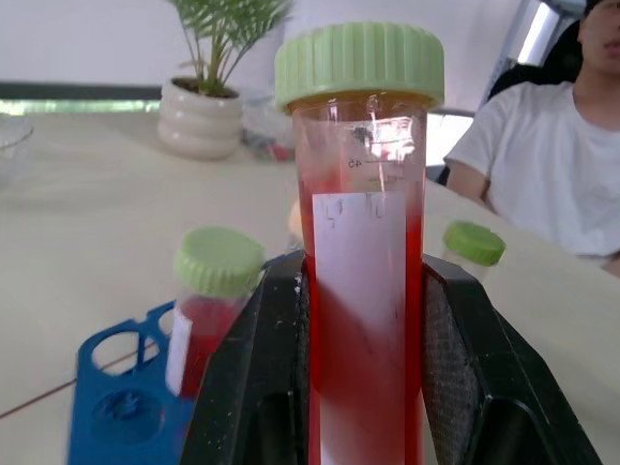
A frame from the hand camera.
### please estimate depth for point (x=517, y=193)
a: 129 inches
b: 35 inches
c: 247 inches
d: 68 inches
b

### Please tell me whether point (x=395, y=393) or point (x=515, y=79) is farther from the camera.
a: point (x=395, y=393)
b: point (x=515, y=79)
b

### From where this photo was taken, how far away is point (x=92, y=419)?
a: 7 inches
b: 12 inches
a

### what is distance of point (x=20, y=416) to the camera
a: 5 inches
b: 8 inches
b

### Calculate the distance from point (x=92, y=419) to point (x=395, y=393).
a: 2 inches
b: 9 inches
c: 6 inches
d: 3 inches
c

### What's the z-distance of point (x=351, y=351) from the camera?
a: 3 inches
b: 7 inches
a

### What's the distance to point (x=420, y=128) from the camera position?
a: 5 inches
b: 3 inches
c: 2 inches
b

